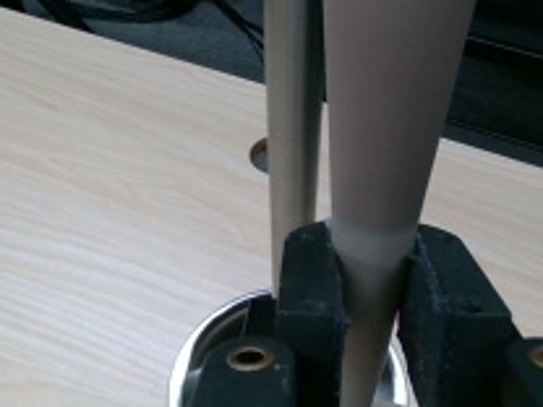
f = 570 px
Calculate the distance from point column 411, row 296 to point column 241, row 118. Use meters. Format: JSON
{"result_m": 0.451}

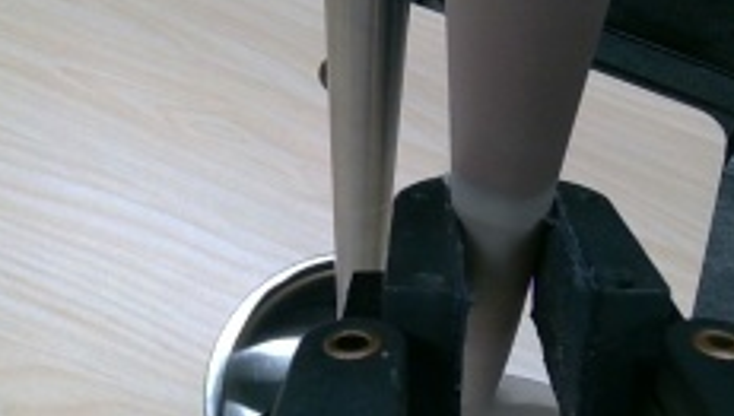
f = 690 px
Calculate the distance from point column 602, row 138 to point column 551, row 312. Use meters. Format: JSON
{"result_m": 0.385}

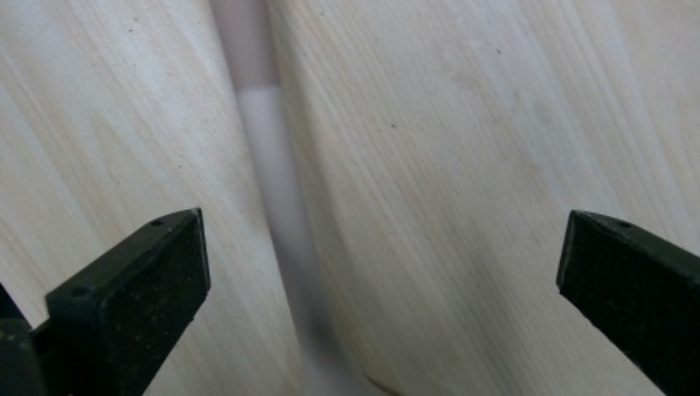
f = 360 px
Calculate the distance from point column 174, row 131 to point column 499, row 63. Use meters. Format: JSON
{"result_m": 0.115}

